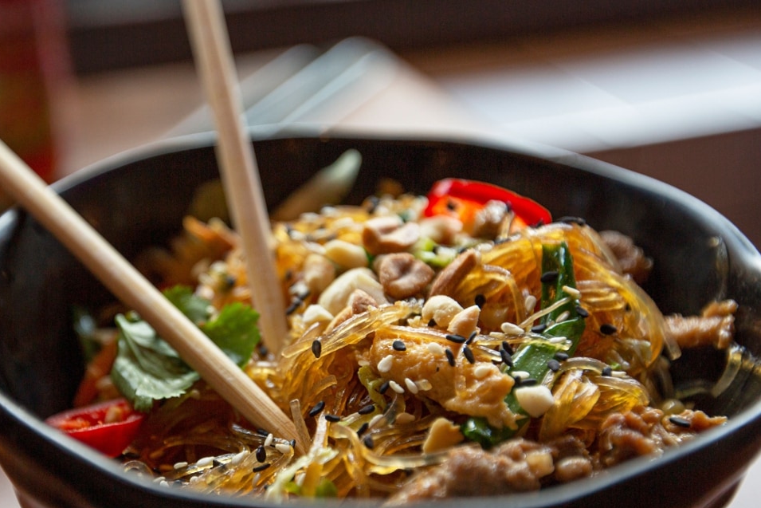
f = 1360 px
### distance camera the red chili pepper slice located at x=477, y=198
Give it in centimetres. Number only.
33.3

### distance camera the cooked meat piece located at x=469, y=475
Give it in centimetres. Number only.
23.3

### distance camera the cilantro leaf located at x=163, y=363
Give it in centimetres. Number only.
29.6

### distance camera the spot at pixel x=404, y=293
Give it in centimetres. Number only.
29.1

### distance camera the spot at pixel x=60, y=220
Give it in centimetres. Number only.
29.6

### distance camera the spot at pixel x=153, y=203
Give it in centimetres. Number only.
34.8

